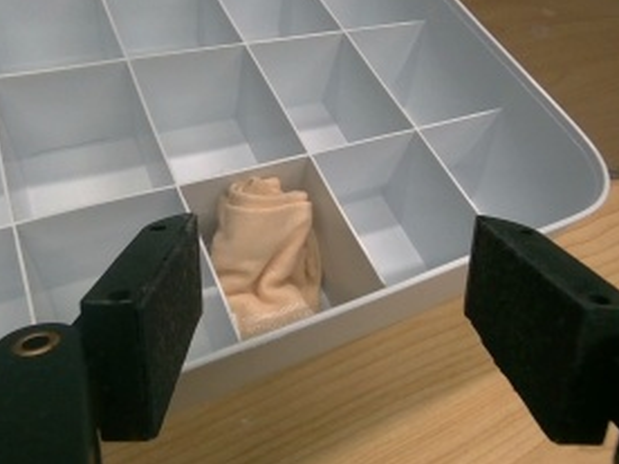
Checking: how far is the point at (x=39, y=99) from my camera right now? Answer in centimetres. 22.5 cm
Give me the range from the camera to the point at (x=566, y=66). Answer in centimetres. 41.0 cm
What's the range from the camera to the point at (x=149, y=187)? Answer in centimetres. 25.8 cm
